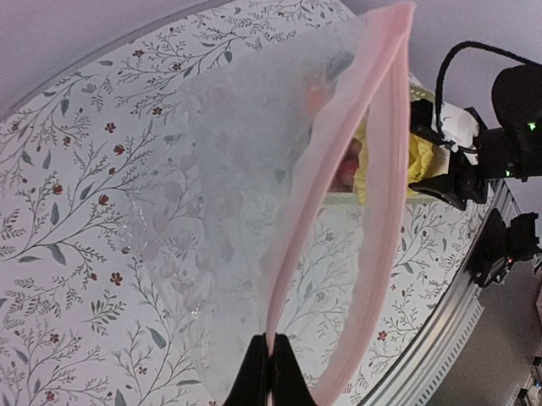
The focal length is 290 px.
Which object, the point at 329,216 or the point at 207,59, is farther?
the point at 207,59

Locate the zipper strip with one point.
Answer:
[319, 179]

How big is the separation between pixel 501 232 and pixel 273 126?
1.727 feet

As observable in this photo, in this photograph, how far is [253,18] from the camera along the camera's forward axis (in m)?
0.49

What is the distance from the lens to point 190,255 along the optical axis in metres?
0.36

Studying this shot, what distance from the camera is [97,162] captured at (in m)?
0.35

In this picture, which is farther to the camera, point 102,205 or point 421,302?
point 421,302

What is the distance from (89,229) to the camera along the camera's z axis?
1.078 feet

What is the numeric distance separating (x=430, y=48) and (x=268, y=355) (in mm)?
732

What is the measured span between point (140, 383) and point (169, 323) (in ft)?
0.32

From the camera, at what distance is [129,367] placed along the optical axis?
298 mm

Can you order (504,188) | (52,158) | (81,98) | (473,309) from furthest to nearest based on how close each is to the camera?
(504,188), (473,309), (81,98), (52,158)

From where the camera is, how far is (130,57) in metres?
0.40

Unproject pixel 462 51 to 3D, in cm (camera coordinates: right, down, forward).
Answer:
(43.8, -33.4, 48.9)

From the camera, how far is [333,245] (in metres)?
0.38

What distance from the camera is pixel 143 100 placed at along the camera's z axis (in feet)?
1.28

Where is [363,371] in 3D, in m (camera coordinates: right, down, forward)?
(0.147, 0.266, 0.375)

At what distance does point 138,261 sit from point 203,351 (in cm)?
14.1
